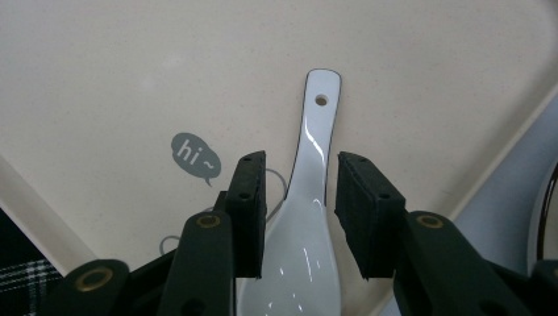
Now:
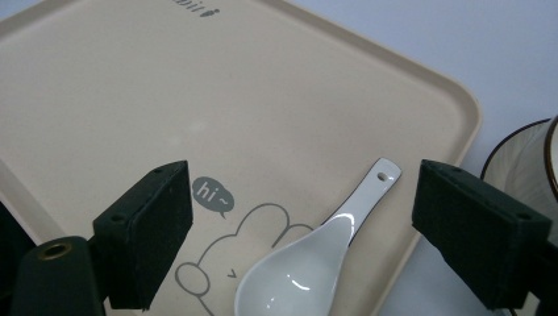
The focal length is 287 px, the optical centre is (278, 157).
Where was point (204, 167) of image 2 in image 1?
[184, 120]
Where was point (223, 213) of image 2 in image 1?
[208, 180]
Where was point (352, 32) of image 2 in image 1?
out of view
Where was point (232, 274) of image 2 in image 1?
hidden
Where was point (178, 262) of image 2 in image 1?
[162, 235]
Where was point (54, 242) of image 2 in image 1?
on the gripper
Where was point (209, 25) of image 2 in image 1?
out of view
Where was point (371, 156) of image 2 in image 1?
[403, 102]
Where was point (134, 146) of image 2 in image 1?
[100, 92]
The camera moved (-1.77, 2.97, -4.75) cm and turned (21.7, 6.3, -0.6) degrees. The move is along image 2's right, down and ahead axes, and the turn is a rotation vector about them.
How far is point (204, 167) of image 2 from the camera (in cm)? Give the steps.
Same point in image 1: (184, 120)
Lens distortion: small
With the camera's turn undone = (184, 120) rotated by (-21.7, -6.3, 0.6) degrees = (144, 230)
Disparity in y = 230 - 167 = 63 px
Pixels from centre = 230 - 157 = 73 px
Depth = (focal length * move down - pixels from centre * move ahead) / disparity = (287 * 2.97 - 73 * (-4.75)) / 63 = (852.39 - (-346.75)) / 63 = 1199.14 / 63 = 19.0 cm
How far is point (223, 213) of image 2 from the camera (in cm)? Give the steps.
Same point in image 1: (208, 180)
Lens distortion: small
With the camera's turn undone = (208, 180) rotated by (-21.7, -6.3, 0.6) degrees = (162, 301)
Disparity in y = 301 - 213 = 88 px
Pixels from centre = 301 - 157 = 144 px
Depth = (focal length * move down - pixels from centre * move ahead) / disparity = (287 * 2.97 - 144 * (-4.75)) / 88 = (852.39 - (-684)) / 88 = 1536.39 / 88 = 17.5 cm
